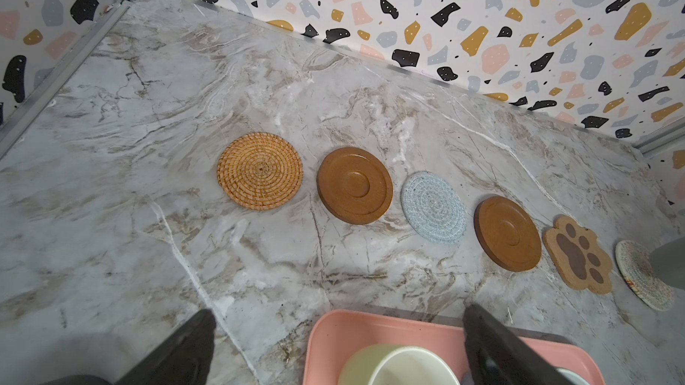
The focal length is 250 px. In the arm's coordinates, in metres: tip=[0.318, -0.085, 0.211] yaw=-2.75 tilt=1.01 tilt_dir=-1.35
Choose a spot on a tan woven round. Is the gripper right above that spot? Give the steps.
Tan woven round: at (260, 163)
Spot straight below the gripper: (283, 334)
Offset right in the picture ≈ -0.048 m
Offset up in the picture ≈ 0.183 m
Picture right, in the arm's axes = (cos(yaw), sin(yaw)) = (cos(-2.75), sin(-2.75)) = (-0.924, -0.382)
Picture up, in the arm's axes = (-sin(yaw), cos(yaw)) = (0.382, -0.924)
Move = offset right × picture right + offset up × picture up = -0.048 × (-0.924, -0.382) + 0.183 × (0.382, -0.924) = (0.114, -0.151) m
Target = tip + move = (0.318, -0.085) + (0.114, -0.151) = (0.432, -0.236) m
Length of the move = √(0.114² + (-0.151)²) = 0.189 m
Lined up (within 0.02 m)? 0.189 ≥ 0.02, so no
